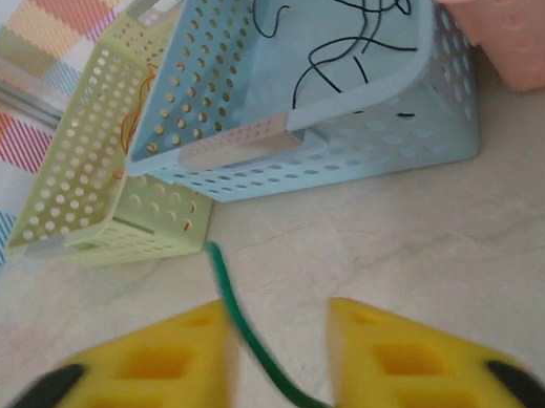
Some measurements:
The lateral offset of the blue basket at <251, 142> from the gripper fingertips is 1.3 cm left.
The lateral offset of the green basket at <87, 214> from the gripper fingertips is 20.7 cm left.
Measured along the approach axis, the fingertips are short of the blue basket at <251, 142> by 10.9 cm.
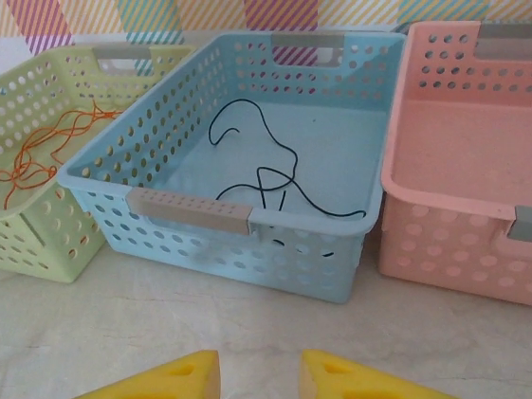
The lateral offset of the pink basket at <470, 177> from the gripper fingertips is 18.8 cm right.
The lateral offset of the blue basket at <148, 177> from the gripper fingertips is 9.8 cm left.
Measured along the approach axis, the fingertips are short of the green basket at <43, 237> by 15.4 cm.
